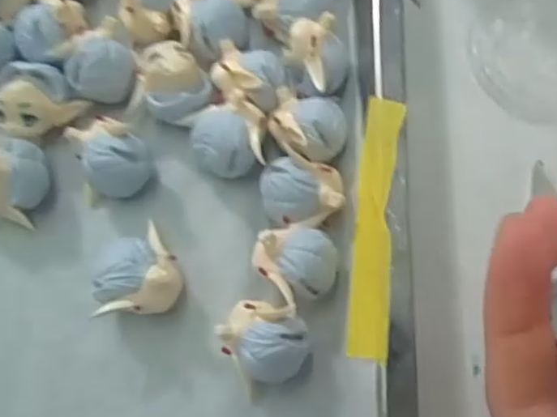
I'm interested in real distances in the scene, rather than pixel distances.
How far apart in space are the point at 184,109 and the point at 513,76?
13.1cm

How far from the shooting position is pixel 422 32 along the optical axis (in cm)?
25.4

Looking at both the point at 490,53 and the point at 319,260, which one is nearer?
the point at 319,260

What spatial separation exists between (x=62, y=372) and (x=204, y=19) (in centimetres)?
13.3

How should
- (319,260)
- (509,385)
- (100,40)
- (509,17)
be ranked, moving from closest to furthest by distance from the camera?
(509,385) → (319,260) → (100,40) → (509,17)

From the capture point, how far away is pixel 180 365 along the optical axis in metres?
0.209

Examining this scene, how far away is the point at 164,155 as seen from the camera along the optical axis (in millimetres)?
234

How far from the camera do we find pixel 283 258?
0.657 ft

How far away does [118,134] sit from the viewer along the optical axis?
214 mm

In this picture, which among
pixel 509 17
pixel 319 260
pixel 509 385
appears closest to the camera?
pixel 509 385

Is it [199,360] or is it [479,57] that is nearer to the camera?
[199,360]

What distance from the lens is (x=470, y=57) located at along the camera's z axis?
0.813 feet

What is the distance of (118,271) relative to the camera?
19.7 cm

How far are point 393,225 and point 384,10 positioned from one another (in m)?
0.085

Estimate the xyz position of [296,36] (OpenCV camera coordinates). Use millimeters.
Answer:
(7, -62, 222)

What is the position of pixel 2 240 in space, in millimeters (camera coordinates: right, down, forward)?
(-99, 11, 225)

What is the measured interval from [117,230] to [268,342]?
2.90 inches

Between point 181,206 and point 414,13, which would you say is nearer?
point 181,206

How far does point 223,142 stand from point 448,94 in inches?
3.78

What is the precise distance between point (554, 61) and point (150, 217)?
0.172 m

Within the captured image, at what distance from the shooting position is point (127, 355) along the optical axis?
0.688ft

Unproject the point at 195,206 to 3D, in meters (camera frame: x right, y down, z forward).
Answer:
(-0.030, -0.001, 0.228)

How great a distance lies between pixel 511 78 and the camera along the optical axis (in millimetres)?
244
